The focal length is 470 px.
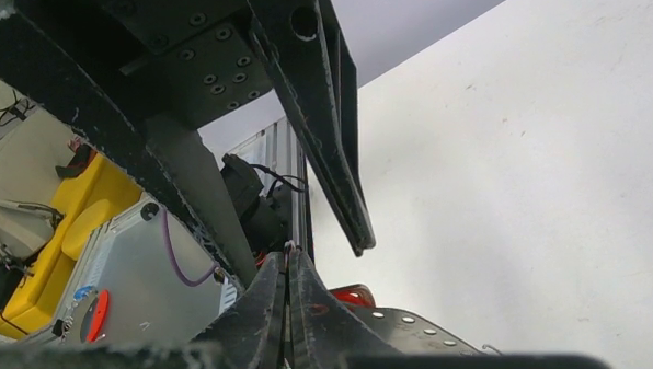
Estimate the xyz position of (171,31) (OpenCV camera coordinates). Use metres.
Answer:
(-0.048, -0.048, 0.145)

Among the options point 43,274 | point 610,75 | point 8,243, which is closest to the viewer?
point 610,75

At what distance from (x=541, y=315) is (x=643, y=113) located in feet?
0.744

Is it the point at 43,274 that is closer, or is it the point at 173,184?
the point at 173,184

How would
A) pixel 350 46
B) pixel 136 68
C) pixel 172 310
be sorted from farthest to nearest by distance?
pixel 350 46 → pixel 172 310 → pixel 136 68

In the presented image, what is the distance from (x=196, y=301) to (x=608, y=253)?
498 millimetres

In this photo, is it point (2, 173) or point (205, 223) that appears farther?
point (2, 173)

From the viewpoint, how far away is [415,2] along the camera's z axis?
76.6 cm

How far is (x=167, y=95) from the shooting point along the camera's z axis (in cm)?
16.6

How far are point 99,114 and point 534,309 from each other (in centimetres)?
36.6

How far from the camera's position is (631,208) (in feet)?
1.331

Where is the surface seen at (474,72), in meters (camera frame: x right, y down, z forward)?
(0.197, -0.149, 0.655)

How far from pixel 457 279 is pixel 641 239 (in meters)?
0.147

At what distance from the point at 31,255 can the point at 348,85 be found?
2.777 m

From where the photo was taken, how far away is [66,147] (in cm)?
328.4

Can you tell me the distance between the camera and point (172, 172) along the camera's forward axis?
0.155m

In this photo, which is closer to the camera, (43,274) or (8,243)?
(43,274)

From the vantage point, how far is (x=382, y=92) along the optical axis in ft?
2.468

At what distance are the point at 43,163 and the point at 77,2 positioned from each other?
3455 millimetres

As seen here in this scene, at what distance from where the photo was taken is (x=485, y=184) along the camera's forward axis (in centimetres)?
51.0

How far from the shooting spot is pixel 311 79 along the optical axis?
141 mm

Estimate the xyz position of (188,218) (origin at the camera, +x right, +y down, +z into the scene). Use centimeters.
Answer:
(-4.7, 1.2, 15.7)

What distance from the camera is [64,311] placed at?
853 millimetres
